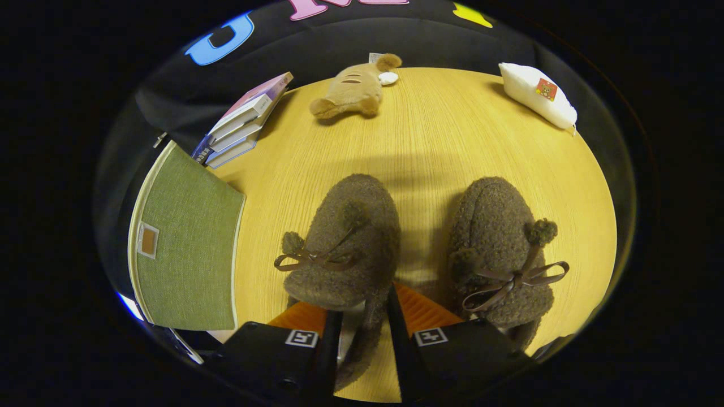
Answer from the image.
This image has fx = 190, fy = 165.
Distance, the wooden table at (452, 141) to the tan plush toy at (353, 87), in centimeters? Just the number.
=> 18.7
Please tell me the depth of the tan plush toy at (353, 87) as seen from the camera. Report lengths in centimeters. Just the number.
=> 24.0
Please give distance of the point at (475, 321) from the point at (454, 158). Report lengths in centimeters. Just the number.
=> 20.5
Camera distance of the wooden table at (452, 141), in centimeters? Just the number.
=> 21.8
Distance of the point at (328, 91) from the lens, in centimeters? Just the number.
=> 25.6
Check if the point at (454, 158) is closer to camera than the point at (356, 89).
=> yep
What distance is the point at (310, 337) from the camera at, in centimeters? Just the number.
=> 6.1
